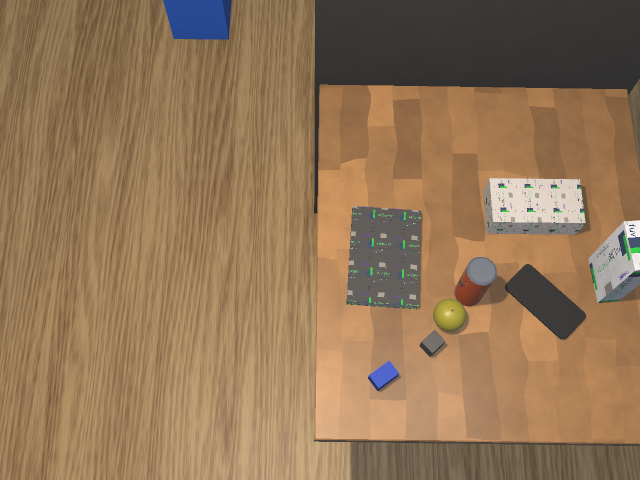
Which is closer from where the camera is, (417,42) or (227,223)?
(417,42)

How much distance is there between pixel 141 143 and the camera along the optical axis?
2358 mm

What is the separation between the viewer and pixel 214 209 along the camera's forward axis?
7.473ft

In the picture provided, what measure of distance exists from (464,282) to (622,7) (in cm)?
57.6

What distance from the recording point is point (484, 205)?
1539mm

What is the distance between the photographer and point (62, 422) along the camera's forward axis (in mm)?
2045

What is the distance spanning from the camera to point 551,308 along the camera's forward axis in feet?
4.770

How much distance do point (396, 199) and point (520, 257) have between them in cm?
26.7

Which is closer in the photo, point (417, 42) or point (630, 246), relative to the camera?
point (630, 246)

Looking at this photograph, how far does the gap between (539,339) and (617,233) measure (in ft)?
0.795

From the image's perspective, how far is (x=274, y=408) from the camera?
206.4 cm

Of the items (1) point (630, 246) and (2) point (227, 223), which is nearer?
(1) point (630, 246)

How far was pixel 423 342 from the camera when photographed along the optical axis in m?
1.404

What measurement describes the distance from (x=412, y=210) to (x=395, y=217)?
0.037 m

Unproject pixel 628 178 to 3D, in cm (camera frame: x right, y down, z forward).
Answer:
(62.6, -12.5, 156.6)

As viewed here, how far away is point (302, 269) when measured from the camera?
2211 millimetres

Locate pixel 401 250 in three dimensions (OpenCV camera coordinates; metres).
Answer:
(0.157, 0.020, 1.483)

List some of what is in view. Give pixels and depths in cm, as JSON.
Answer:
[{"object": "phone", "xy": [545, 301], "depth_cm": 145.9}, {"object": "box", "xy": [617, 263], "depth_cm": 136.4}]
